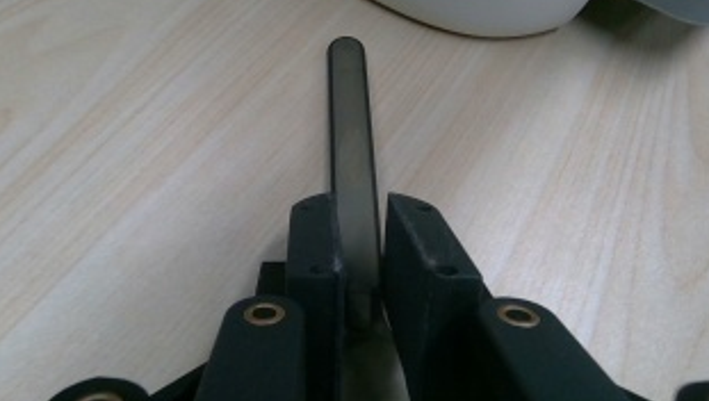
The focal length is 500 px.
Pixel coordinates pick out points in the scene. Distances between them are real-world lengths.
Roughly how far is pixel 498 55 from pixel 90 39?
0.13m

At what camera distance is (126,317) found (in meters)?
0.10

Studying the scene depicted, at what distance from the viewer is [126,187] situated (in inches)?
4.67

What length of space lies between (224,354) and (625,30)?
0.17 m

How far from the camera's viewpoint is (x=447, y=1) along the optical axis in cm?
15.1

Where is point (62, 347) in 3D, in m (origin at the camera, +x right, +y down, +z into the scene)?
(-0.061, 0.031, 0.098)

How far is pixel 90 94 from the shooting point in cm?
13.3

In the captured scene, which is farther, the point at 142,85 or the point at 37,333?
the point at 142,85

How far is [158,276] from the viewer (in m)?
0.11

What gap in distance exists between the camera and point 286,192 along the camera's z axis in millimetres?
124

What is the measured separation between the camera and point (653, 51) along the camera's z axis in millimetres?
169

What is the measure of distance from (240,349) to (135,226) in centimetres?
6.6

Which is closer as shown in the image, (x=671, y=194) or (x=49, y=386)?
(x=49, y=386)

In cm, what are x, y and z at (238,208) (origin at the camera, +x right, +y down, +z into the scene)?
(-2.9, 0.2, 12.0)

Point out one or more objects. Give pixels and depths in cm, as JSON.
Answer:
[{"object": "dark flat stick", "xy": [352, 151], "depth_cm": 11.8}]

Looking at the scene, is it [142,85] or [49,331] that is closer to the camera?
[49,331]

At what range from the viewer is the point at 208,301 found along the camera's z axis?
0.351 ft

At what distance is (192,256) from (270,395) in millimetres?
64
